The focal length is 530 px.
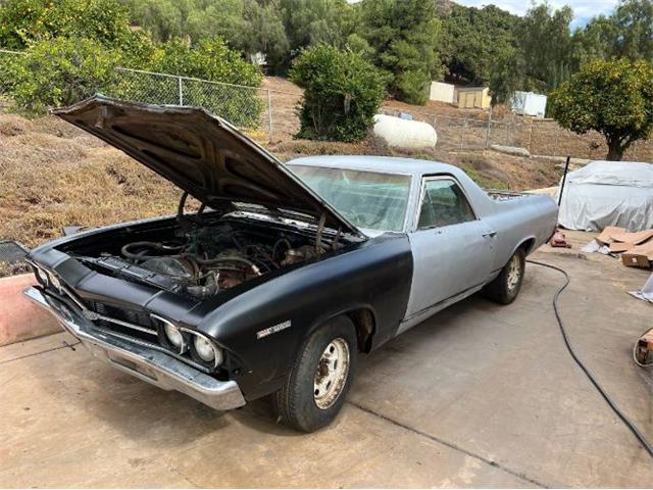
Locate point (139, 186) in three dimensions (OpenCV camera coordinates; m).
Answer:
(-2.80, -0.88, 7.94)

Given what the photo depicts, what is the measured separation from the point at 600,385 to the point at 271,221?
2.71 m

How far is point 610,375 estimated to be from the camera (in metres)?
4.07

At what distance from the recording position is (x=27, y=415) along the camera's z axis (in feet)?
10.5

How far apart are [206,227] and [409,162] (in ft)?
5.91

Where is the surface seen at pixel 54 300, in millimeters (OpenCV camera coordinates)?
(-1692, 346, 3303)

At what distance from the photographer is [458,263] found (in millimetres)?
4195

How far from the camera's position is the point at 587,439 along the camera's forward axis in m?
3.18

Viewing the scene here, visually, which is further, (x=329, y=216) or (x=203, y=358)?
(x=329, y=216)

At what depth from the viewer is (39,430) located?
307 cm

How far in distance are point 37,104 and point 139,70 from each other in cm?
214

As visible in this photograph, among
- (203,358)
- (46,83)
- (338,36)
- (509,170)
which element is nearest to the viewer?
(203,358)

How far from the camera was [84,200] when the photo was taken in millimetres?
7043

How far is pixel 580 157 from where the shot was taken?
2586cm

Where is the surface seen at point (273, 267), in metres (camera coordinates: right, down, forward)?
(-0.35, 0.15, 3.49)

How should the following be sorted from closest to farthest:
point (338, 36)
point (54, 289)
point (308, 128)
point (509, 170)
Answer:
point (54, 289), point (308, 128), point (509, 170), point (338, 36)

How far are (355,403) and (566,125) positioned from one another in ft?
56.8

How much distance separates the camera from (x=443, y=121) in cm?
2870

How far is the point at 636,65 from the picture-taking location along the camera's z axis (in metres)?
17.7

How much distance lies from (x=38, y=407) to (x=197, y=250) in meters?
1.39

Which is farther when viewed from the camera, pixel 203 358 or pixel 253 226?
pixel 253 226

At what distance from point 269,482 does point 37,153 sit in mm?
7255

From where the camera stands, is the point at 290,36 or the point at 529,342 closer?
the point at 529,342
